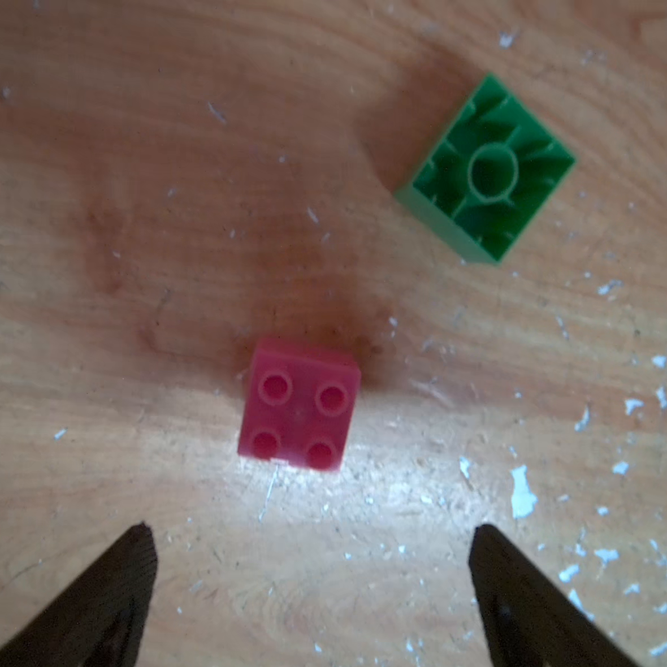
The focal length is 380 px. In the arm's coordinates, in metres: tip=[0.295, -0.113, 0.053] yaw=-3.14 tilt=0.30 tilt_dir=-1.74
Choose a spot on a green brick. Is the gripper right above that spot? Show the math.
Green brick: at (497, 163)
Spot straight below the gripper: (303, 460)
Gap right in the picture ≈ 0.051 m
Gap up in the picture ≈ 0.090 m
Picture right, in the arm's axes = (cos(yaw), sin(yaw)) = (cos(-3.14), sin(-3.14)) = (-1.000, -0.002)
Picture up, in the arm's axes = (-sin(yaw), cos(yaw)) = (0.002, -1.000)
Move = gap right × picture right + gap up × picture up = 0.051 × (-1.000, -0.002) + 0.090 × (0.002, -1.000) = (-0.051, -0.090) m
Target = tip + move = (0.295, -0.113) + (-0.051, -0.090) = (0.244, -0.203) m
Distance to move = √((-0.051)² + (-0.090)²) = 0.103 m
Lined up (within 0.02 m)? 0.103 ≥ 0.02, so no
